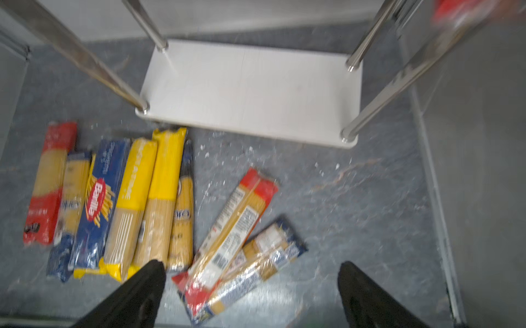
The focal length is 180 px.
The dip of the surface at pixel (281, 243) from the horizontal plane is 4 deg.
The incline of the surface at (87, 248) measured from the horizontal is 10 deg.
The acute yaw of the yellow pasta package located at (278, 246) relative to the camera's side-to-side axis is 36 deg.
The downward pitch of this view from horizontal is 77 deg.
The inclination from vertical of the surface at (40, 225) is 82 deg.
